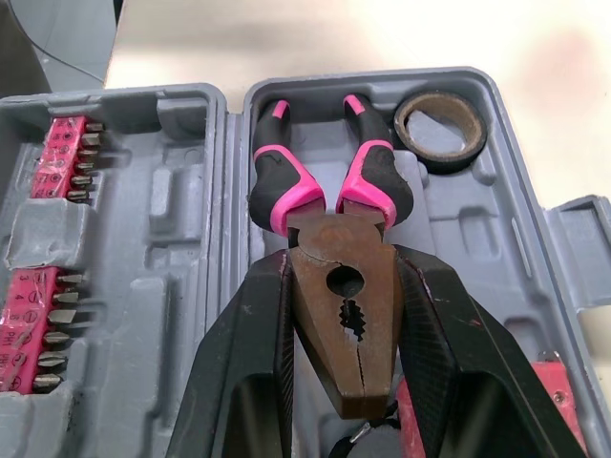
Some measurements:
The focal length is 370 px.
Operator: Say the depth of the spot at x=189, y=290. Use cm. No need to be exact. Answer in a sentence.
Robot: Its depth is about 15 centimeters.
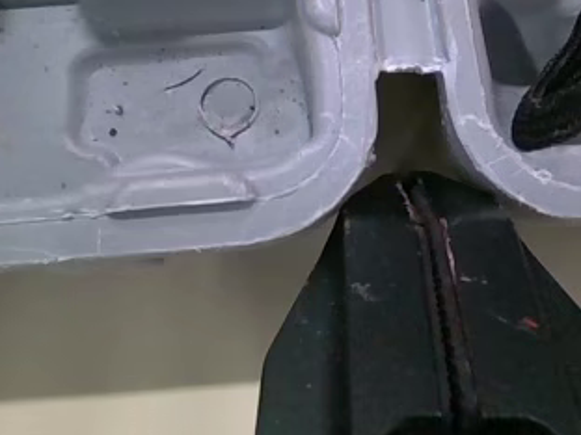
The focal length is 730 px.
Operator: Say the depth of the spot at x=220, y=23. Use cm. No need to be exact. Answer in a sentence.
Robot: Its depth is about 10 centimeters.
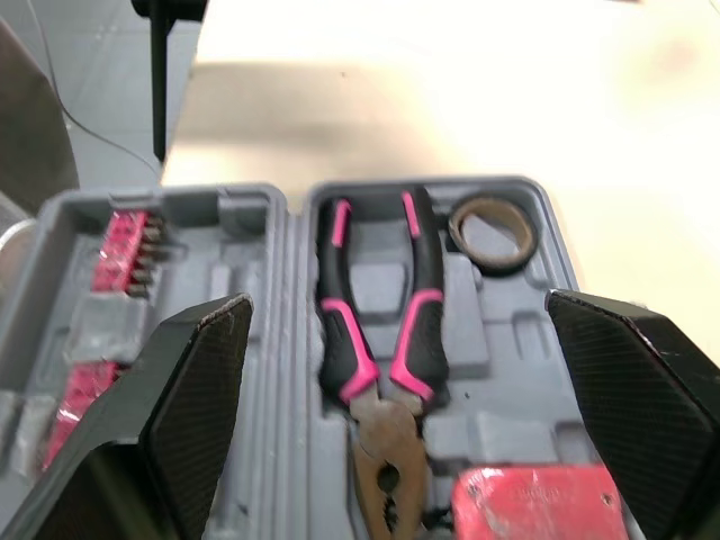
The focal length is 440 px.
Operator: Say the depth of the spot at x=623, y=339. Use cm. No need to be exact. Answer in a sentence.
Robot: Its depth is about 7 centimeters.
